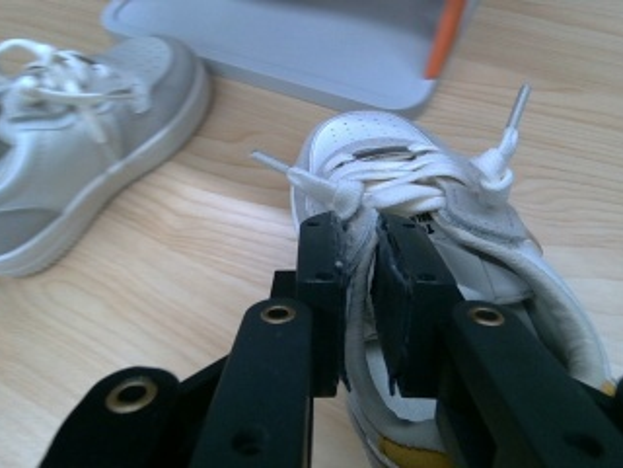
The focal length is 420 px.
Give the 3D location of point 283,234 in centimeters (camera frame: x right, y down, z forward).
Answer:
(-1.4, 0.0, 21.8)

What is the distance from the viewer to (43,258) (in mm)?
216

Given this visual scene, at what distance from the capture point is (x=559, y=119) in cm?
23.1

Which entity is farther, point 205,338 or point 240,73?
point 240,73

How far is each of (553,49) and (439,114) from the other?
0.088 meters

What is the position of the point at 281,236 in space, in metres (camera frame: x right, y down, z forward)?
(-0.015, 0.001, 0.218)

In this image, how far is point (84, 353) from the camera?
0.202m

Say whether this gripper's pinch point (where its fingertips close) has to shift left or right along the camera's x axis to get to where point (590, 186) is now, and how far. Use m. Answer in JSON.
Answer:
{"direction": "right", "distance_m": 0.131}

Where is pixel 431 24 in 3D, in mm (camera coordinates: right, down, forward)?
(75, -130, 260)

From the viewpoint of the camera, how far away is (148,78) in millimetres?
225

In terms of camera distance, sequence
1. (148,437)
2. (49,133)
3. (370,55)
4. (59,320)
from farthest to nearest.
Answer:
(370,55)
(59,320)
(49,133)
(148,437)

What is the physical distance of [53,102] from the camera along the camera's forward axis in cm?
18.7

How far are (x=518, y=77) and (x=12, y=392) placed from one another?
0.314 meters

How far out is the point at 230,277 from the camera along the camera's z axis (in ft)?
0.692

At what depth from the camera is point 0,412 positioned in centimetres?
19.4

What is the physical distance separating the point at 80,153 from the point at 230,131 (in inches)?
3.27

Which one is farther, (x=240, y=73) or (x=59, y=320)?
(x=240, y=73)

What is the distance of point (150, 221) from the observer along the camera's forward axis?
0.760ft

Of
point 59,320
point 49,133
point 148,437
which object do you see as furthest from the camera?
point 59,320

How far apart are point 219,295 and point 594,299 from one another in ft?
0.569

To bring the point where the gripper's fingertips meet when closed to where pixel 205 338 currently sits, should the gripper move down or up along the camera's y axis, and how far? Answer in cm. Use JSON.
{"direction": "down", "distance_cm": 4.2}

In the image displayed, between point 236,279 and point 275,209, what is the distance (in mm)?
43

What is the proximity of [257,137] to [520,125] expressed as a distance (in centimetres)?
14.9

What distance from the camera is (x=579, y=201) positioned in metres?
0.207

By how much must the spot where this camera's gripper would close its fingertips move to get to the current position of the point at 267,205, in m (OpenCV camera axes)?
(-0.035, -0.022, 0.115)

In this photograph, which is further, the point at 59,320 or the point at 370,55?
the point at 370,55

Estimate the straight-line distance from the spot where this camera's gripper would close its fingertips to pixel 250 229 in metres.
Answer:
0.118
